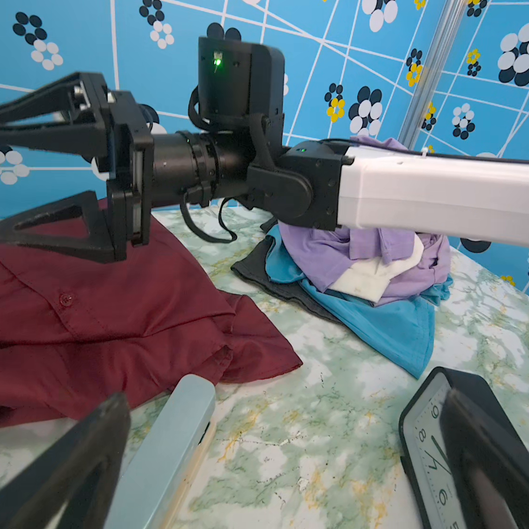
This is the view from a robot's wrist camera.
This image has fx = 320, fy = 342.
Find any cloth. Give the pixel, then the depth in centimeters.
column 5, row 315, 27.5 centimeters
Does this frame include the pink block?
No
